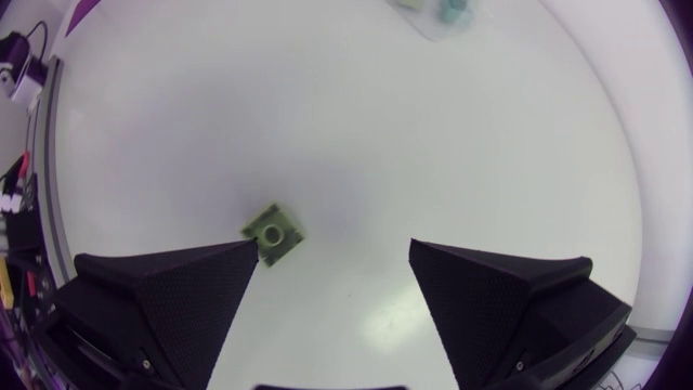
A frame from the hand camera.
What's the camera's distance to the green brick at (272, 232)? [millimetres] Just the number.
148
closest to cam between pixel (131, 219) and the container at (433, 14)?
pixel (131, 219)
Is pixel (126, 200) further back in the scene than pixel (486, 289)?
yes
